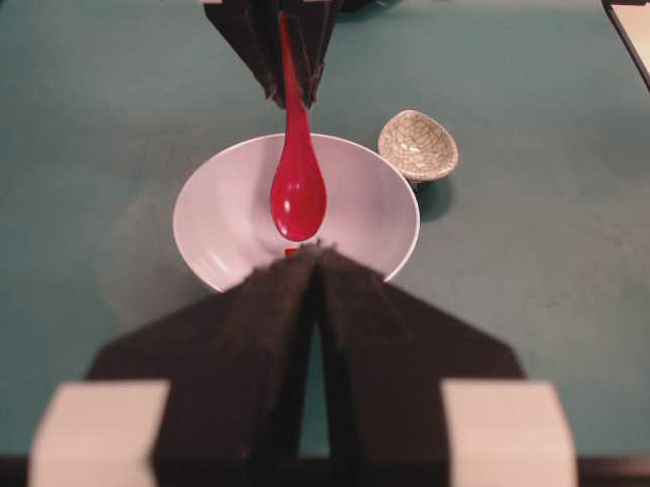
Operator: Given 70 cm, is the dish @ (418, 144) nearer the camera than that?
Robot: yes
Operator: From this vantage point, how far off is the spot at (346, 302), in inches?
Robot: Estimated at 3.3 in.
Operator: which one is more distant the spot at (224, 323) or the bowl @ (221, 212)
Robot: The bowl @ (221, 212), it's more distant.
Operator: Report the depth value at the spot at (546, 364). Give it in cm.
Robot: About 39.8 cm from the camera.
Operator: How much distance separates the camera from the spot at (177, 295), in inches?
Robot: Its depth is about 16.9 in.
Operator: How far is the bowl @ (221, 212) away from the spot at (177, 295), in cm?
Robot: About 6.2 cm apart.
